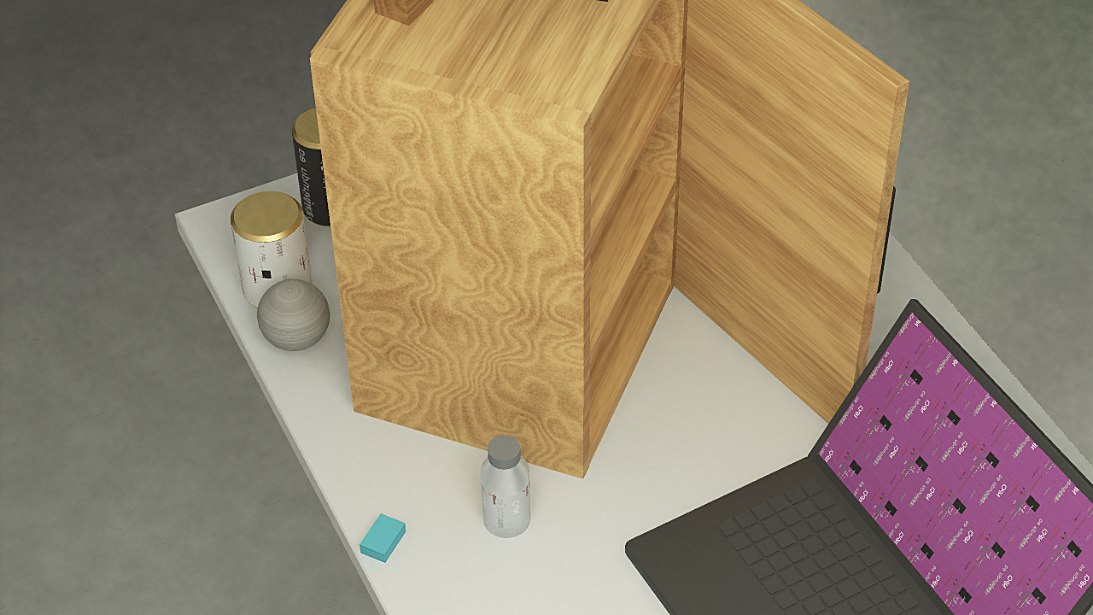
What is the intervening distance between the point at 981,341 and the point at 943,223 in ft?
3.449

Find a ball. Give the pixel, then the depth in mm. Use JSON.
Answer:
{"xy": [293, 314], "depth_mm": 2062}

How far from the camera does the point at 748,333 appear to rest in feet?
6.837

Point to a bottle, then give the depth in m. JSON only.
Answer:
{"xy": [505, 489], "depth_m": 1.895}

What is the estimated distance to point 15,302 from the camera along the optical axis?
304.9cm

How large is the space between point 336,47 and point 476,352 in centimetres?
33.9

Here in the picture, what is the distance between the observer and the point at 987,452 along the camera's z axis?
1837 millimetres

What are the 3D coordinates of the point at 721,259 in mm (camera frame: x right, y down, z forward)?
(175, -48, 2060)

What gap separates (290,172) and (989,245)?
42.72 inches

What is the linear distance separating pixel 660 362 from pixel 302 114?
0.464 m

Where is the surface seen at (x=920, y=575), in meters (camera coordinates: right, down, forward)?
(0.343, 0.246, 1.891)

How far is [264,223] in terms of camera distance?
208.7 centimetres

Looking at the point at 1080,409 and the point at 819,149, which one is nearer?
the point at 819,149

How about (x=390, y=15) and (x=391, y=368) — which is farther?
(x=391, y=368)

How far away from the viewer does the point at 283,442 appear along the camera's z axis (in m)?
2.861

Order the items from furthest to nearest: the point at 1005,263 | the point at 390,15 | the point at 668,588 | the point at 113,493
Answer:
1. the point at 1005,263
2. the point at 113,493
3. the point at 668,588
4. the point at 390,15

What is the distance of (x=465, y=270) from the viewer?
6.043 feet

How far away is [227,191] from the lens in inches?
126.23

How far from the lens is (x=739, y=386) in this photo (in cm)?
207.5
